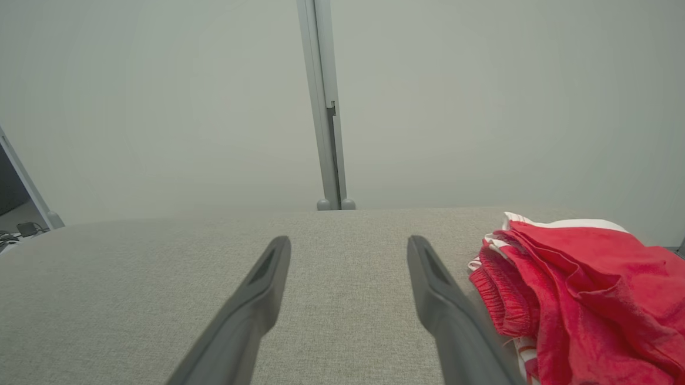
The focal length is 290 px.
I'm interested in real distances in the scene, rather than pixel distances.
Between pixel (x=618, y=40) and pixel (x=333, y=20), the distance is 61.0 centimetres.
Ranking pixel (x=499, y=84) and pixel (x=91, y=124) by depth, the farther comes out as pixel (x=91, y=124).
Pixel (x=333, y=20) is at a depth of 66.7 centimetres.
